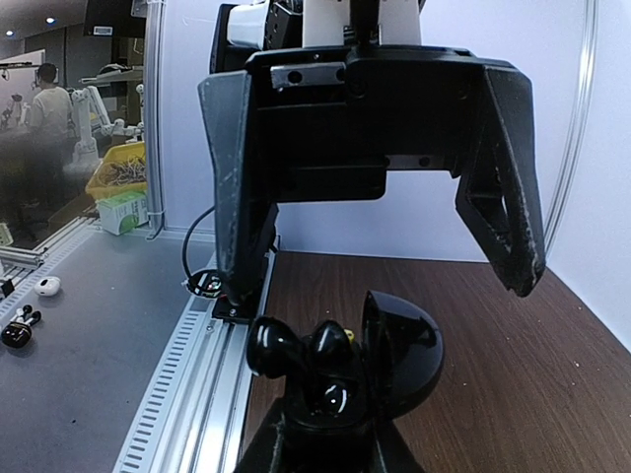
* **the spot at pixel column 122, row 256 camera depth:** 62 centimetres
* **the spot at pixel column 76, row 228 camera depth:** 71 centimetres
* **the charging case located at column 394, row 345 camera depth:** 8 centimetres
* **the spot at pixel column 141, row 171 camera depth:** 83 centimetres
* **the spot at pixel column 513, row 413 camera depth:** 35 centimetres
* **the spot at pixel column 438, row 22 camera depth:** 58 centimetres
